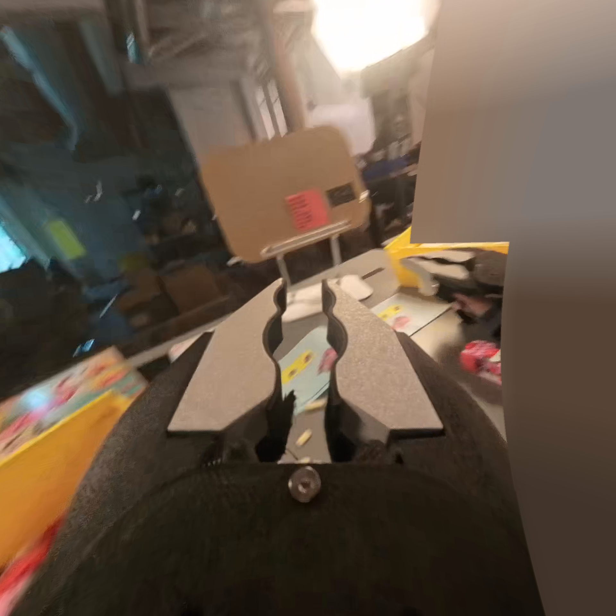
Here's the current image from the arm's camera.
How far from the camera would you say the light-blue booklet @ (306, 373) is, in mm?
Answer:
about 417 millimetres
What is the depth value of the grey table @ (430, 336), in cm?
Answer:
about 42.7 centimetres
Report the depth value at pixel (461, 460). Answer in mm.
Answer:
about 58 millimetres
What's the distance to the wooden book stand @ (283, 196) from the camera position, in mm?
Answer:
about 570 millimetres
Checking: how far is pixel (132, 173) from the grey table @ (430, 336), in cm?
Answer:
about 449.3 centimetres
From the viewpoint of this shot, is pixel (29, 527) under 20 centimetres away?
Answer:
no
